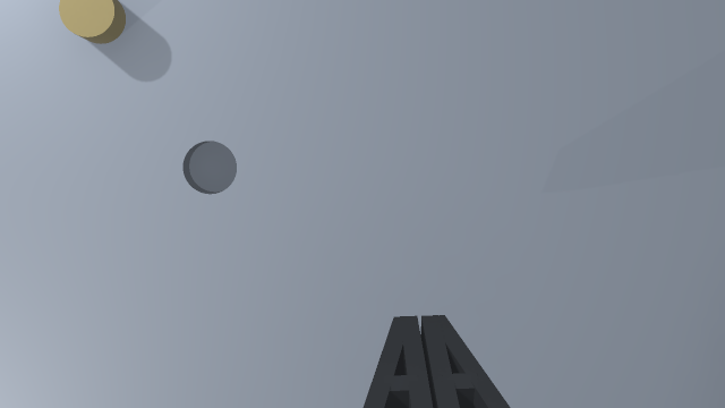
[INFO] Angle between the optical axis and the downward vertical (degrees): 7 deg
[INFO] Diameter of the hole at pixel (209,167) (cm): 1.1 centimeters
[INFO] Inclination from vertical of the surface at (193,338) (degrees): 90 deg
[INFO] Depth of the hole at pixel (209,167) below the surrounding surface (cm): 0.8 centimeters
